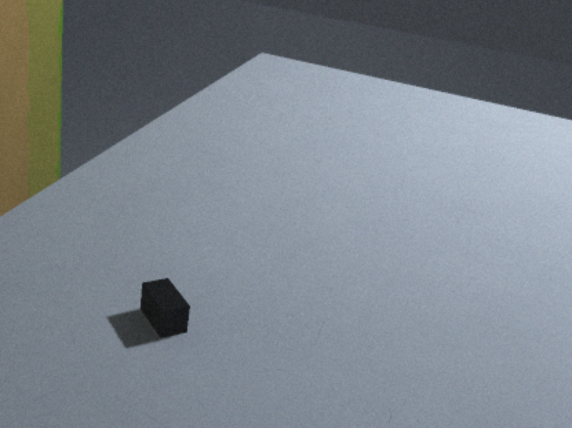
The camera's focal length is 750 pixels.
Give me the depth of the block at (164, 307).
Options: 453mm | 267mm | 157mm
453mm
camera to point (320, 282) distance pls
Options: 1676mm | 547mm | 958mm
547mm
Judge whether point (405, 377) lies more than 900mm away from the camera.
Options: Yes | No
No
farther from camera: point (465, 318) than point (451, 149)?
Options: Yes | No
No
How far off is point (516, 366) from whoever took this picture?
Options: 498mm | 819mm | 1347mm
498mm
